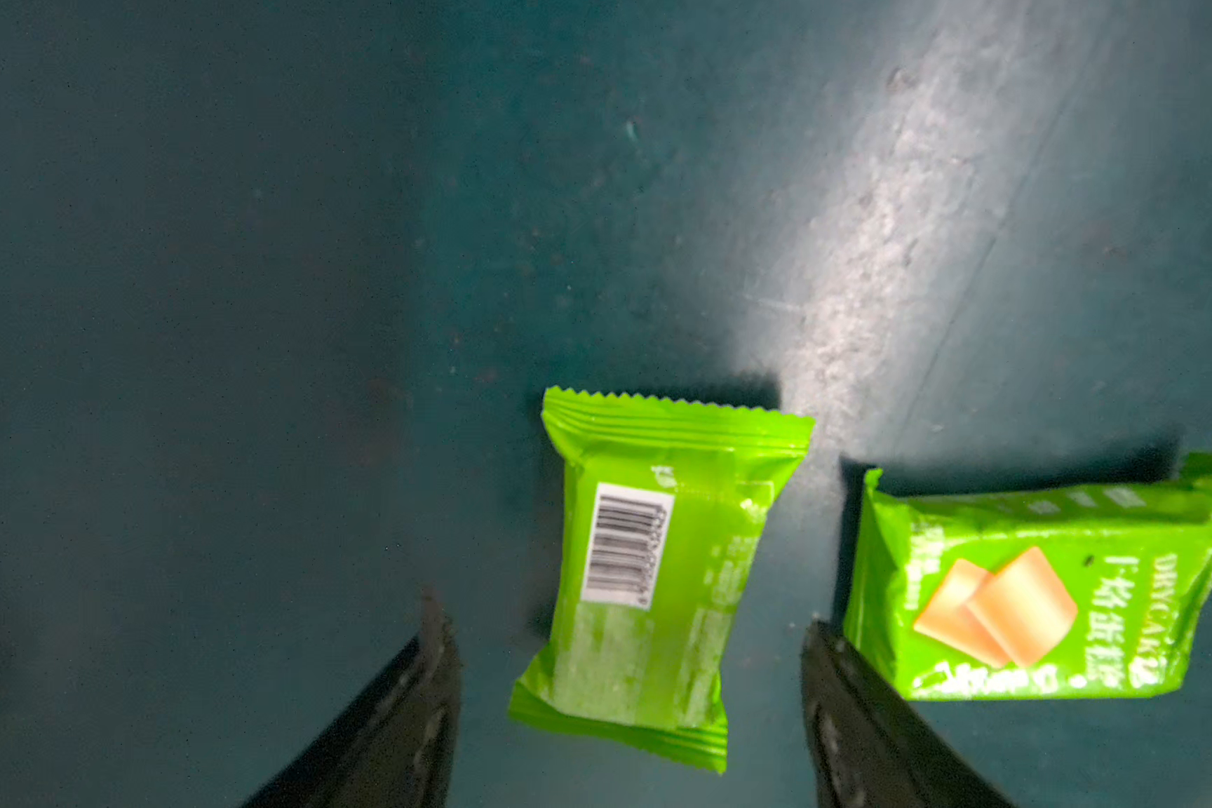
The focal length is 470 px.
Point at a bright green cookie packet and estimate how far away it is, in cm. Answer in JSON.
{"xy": [651, 569], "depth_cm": 9.4}
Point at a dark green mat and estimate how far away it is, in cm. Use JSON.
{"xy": [331, 265], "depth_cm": 9.2}
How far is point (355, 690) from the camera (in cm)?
12.8
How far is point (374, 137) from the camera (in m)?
0.09
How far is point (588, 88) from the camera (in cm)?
8.3
